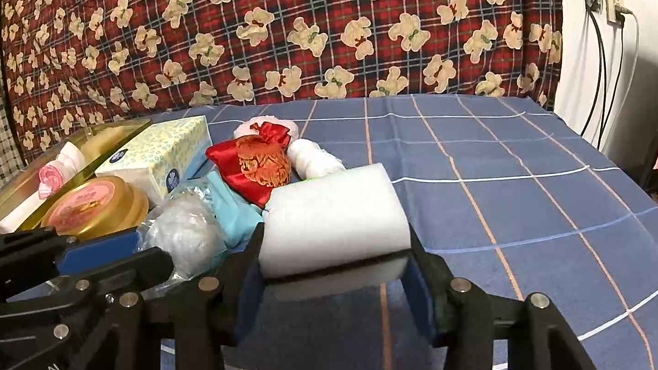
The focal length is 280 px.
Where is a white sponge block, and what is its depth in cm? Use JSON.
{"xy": [340, 218], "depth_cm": 10.2}
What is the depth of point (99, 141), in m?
0.262
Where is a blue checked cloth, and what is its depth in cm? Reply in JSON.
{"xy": [524, 210], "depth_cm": 20.5}
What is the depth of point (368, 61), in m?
0.503
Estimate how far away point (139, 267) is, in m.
0.098
